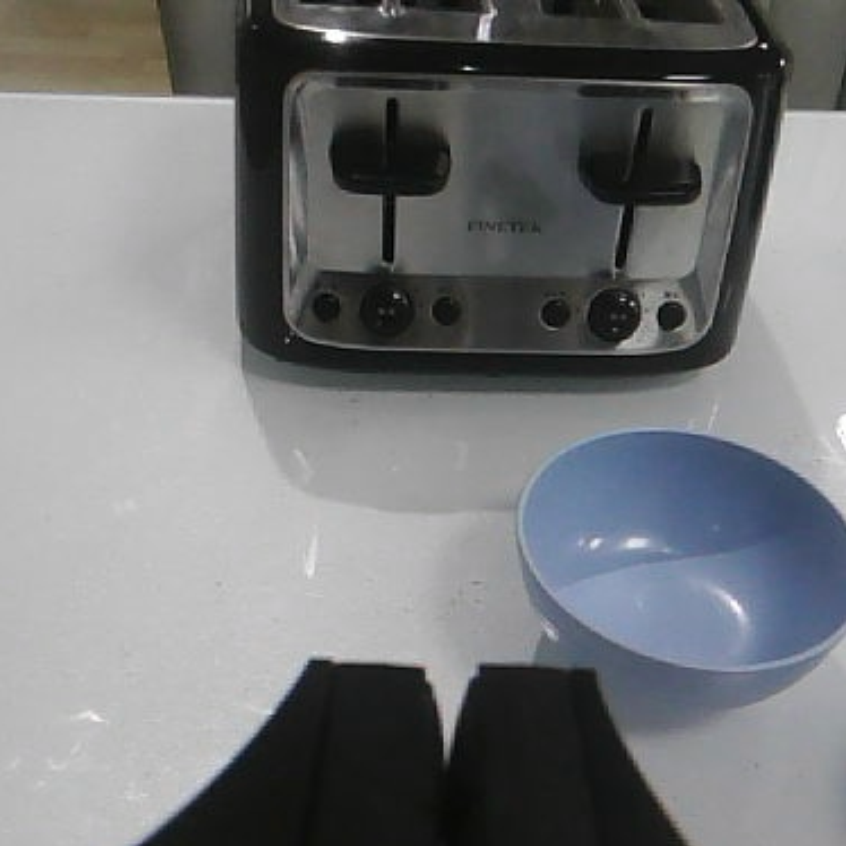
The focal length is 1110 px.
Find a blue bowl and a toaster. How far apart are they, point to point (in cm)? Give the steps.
Blue bowl: pixel (684, 559), depth: about 48.9 cm
Toaster: pixel (482, 182), depth: about 52.3 cm
Offset in the image plane: about 19.7 cm
Depth offset = 52.3 - 48.9 = 3.4 cm
Straight-line distance = sqrt(offset in the image plane^2 + depth offset^2) = sqrt(19.7^2 + 3.4^2) = 20.0 cm
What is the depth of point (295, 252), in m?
0.54
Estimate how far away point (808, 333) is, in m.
0.66
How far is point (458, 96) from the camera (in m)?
0.49
